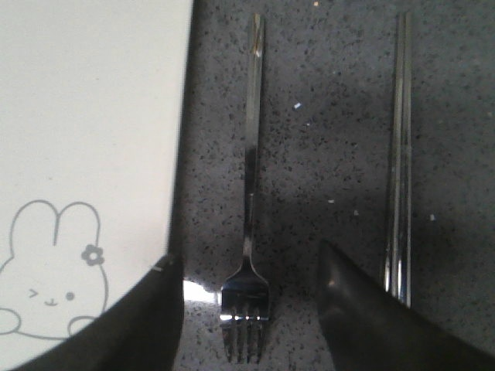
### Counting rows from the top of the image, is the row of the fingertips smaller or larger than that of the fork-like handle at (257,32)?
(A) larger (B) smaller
A

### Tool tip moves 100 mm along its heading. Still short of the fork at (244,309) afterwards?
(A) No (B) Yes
A

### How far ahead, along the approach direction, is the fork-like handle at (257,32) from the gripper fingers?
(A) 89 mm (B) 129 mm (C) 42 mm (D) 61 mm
B

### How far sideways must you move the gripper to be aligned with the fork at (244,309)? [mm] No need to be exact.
Left: 4 mm.

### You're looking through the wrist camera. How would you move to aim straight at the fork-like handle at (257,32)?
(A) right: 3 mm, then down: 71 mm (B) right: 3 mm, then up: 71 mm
B

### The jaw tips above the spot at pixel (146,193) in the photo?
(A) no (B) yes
A

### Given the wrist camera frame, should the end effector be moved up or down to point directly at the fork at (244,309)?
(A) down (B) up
A

